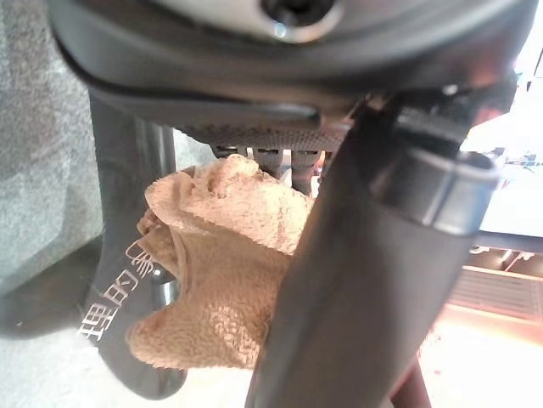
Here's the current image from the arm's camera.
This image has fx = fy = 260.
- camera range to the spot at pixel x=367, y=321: 6 centimeters
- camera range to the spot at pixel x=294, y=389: 7 centimeters
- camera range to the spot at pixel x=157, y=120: 6 centimeters
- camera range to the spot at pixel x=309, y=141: 7 centimeters
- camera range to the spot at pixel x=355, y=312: 6 centimeters
